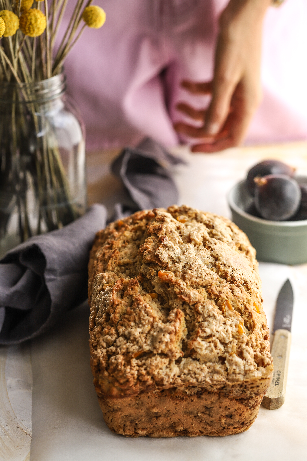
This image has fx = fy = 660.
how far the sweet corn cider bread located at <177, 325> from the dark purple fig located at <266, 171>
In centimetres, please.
22.7 centimetres
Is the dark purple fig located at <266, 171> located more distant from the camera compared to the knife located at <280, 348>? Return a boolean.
true
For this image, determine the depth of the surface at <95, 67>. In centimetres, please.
80.0 centimetres
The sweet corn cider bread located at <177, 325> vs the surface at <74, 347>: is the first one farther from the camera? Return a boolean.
false
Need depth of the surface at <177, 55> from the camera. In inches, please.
32.2 inches
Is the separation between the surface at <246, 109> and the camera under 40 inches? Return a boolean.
true
